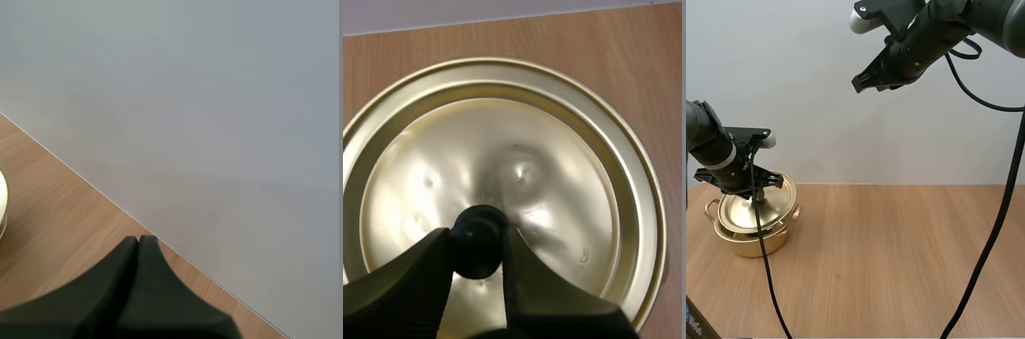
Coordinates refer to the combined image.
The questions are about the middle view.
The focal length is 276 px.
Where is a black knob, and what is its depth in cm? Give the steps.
Pixel: (478, 240)
Edges: (470, 278), (482, 204)
Size in pixels = √((482 - 470)² + (278 - 204)²) = 75 px
Real size ≈ 3.4 cm
Depth = focal length × real size / size in pixels = 276 × 3.4 / 75 = 12.5 cm
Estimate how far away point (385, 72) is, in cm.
26.4
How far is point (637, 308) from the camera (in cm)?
13.3
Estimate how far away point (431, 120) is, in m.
0.16
